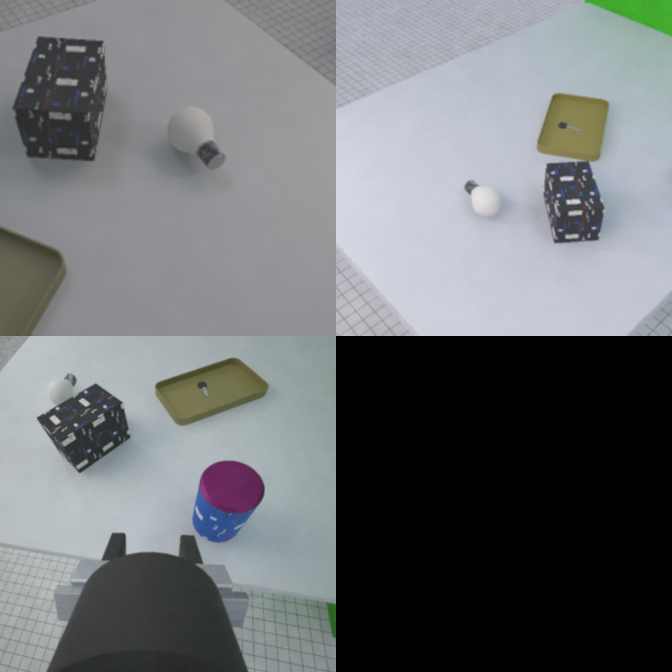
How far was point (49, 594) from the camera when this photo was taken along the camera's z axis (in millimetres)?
907

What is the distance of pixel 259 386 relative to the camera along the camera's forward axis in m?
0.509

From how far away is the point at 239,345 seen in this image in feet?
1.966

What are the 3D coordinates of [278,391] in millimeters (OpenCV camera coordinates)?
(246, -253, 504)

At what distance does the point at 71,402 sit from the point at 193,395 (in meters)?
0.270

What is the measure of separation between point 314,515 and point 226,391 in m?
0.323

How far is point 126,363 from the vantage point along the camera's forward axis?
0.576 meters

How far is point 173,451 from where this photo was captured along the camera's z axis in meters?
0.426

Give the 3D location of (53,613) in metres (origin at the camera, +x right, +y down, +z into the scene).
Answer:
(-0.481, 0.458, 0.871)

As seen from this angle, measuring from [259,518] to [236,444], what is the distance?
0.519 feet

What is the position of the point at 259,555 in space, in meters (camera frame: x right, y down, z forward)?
(0.134, 0.076, 0.328)

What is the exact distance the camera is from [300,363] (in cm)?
55.1

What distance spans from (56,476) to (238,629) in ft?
2.779

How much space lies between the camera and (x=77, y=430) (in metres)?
0.341

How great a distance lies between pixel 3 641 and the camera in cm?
82.2

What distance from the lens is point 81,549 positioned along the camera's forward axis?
1.094 feet

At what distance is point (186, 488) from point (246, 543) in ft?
0.432

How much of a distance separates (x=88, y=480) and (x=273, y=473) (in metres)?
0.336
